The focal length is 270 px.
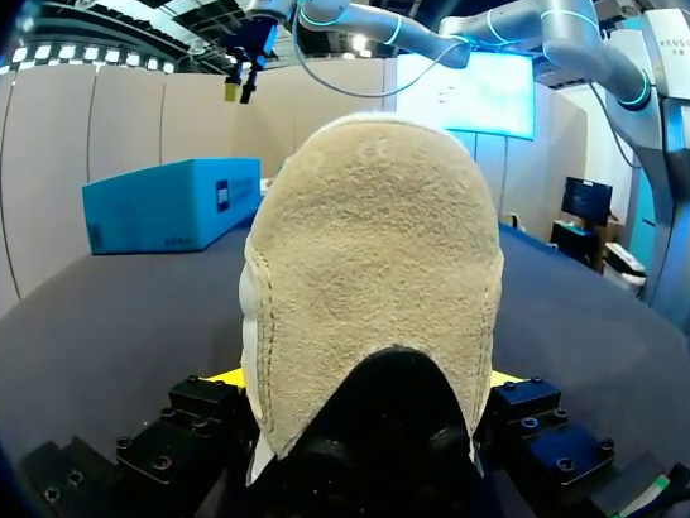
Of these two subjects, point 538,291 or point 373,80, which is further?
point 373,80

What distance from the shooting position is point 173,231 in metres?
0.356

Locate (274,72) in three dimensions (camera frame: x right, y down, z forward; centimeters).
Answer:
(-73.4, -184.1, 212.0)

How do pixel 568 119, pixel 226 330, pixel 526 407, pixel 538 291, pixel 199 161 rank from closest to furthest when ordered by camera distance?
pixel 526 407
pixel 226 330
pixel 538 291
pixel 199 161
pixel 568 119

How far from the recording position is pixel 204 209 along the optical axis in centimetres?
37.4

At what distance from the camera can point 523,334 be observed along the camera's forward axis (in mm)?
183

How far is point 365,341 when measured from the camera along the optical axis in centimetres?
6.1

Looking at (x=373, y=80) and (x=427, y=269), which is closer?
(x=427, y=269)

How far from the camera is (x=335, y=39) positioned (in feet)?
11.860

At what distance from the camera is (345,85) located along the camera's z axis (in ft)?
6.687

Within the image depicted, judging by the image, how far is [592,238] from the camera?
1581 millimetres

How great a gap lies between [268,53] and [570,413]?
69.2 cm

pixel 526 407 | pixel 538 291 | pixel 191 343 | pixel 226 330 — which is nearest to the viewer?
pixel 526 407

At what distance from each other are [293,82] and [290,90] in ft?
0.279

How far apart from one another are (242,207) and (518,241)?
585 millimetres

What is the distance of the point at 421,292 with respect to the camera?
62 millimetres

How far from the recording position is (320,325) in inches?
2.44

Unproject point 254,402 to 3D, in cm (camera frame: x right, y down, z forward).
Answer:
(-2.6, 4.0, 6.4)

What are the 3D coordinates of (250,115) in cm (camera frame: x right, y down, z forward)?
(-98.1, -145.0, 232.2)

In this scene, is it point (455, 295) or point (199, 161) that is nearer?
point (455, 295)

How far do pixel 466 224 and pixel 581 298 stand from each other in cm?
31.2

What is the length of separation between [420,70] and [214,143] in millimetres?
2001

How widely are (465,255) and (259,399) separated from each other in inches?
2.63
